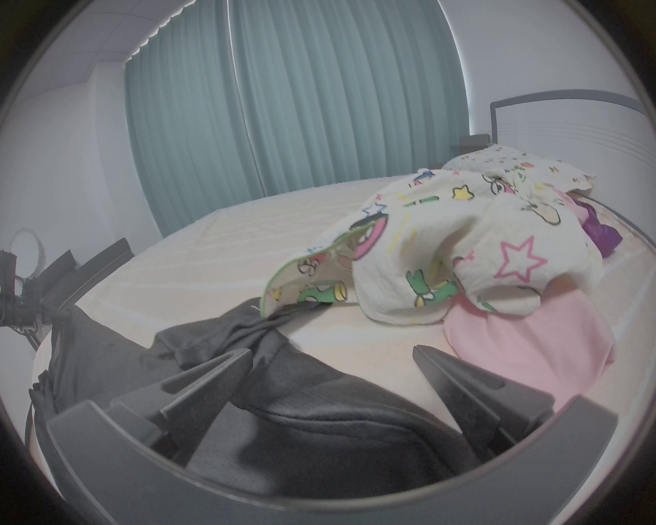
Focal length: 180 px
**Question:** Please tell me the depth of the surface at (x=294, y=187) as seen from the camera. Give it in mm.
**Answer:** ~1350 millimetres

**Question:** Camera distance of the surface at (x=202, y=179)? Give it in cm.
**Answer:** ~138.0 centimetres

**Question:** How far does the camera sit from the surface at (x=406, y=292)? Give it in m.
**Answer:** ~0.095 metres

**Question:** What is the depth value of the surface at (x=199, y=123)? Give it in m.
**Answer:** ~1.082 metres

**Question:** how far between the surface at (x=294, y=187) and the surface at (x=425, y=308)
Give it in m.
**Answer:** ~1.439 metres

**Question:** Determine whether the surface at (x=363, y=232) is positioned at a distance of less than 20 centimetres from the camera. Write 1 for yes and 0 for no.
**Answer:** 1

